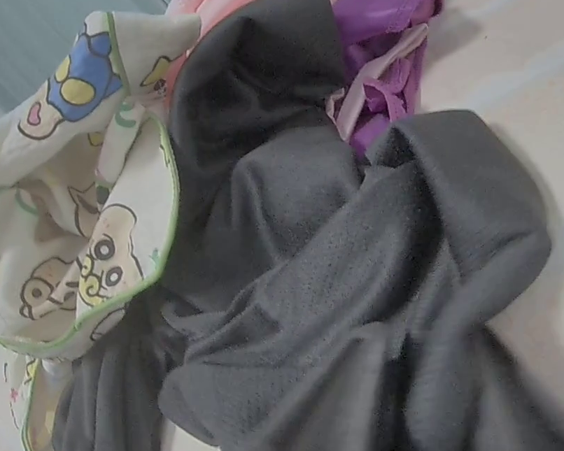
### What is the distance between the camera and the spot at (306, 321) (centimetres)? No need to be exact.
around 11 centimetres

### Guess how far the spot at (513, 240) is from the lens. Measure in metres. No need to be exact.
around 0.07 metres

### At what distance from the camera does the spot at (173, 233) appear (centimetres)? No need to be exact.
around 14 centimetres

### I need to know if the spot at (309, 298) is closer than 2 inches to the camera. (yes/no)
no

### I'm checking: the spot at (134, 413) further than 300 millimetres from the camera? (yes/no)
no

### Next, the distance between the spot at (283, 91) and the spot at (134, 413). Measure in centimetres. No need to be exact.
around 16 centimetres

